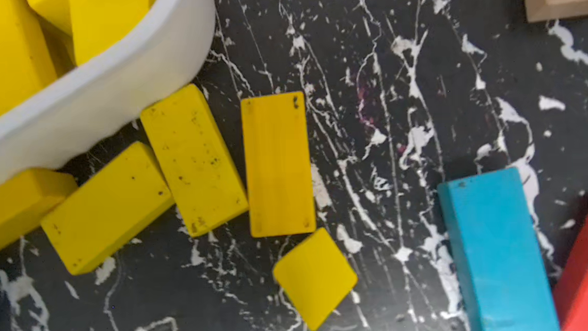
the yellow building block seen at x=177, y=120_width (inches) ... 1.2
